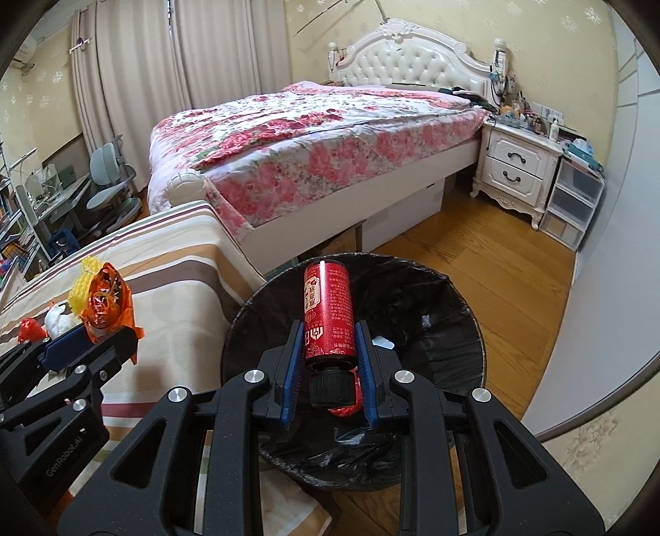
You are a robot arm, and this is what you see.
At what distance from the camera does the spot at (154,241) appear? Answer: 283 millimeters
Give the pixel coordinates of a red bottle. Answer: (328,313)
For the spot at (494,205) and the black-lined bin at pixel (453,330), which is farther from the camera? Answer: the spot at (494,205)
